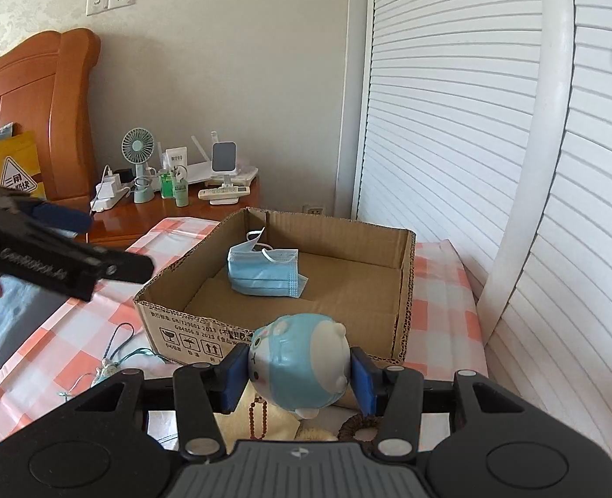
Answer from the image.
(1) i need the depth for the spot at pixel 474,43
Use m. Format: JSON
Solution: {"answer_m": 0.406}
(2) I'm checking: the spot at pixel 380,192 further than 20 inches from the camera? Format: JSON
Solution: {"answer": true}
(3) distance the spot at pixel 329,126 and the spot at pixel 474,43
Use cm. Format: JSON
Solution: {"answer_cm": 66.7}
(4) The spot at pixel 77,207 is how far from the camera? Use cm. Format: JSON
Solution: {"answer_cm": 78.1}
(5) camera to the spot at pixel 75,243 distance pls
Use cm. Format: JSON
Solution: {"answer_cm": 13.5}
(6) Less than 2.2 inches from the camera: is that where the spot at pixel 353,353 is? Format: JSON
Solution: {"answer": false}
